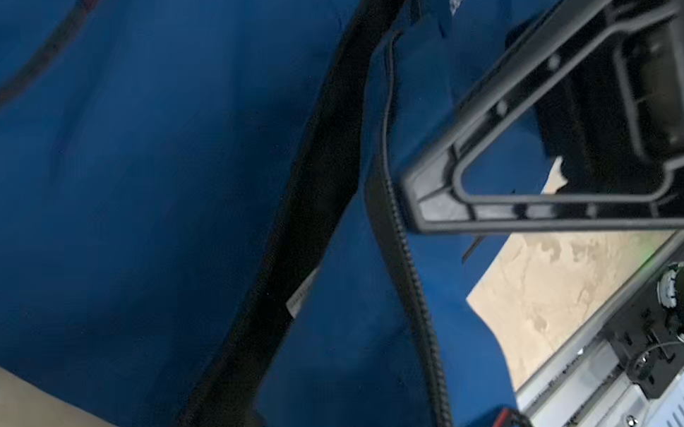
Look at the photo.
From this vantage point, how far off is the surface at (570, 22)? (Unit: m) Roughly 0.119 meters.
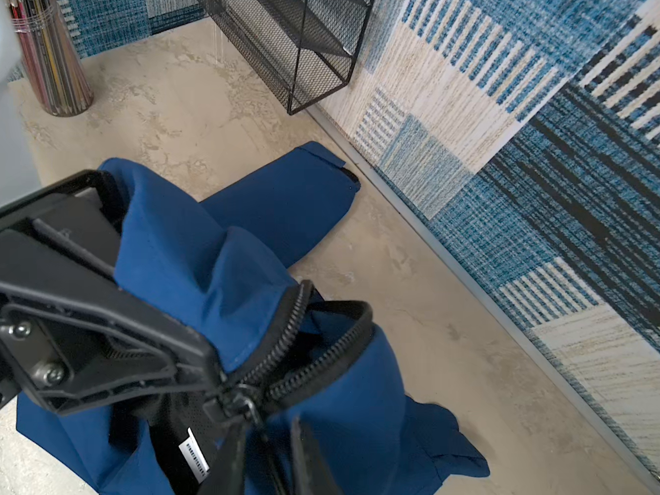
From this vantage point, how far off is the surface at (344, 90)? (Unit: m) Roughly 0.611 meters.
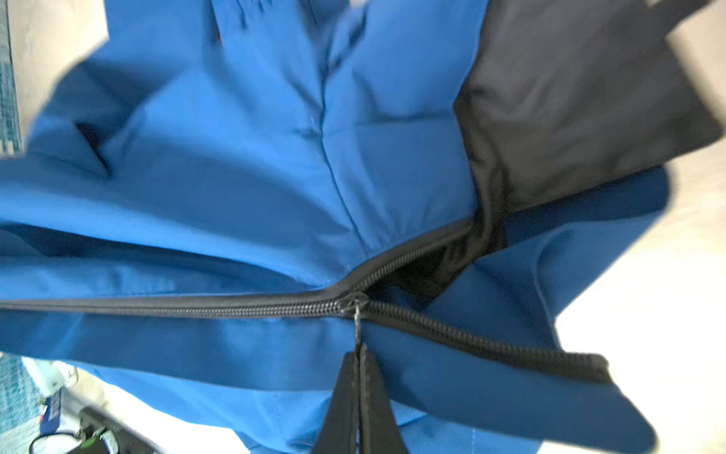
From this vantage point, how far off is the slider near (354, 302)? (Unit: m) Roughly 0.112 meters.
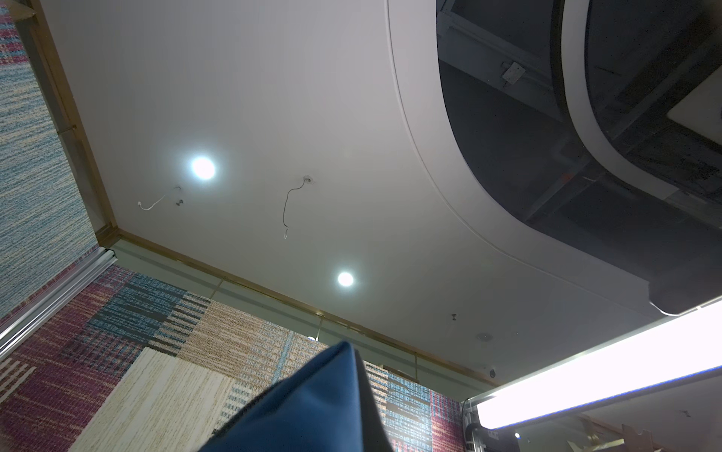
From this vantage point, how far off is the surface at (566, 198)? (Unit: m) Roughly 1.837 meters.
